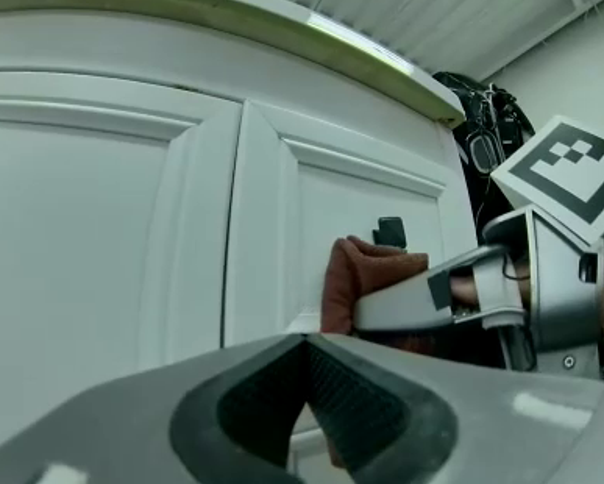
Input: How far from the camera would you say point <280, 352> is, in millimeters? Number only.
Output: 95
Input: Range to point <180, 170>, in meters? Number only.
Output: 0.150
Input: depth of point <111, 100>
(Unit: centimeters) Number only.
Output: 13.0
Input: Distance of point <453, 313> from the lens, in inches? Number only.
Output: 4.4
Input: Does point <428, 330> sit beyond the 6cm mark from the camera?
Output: Yes
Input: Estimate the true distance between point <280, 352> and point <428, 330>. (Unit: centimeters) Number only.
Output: 8.2
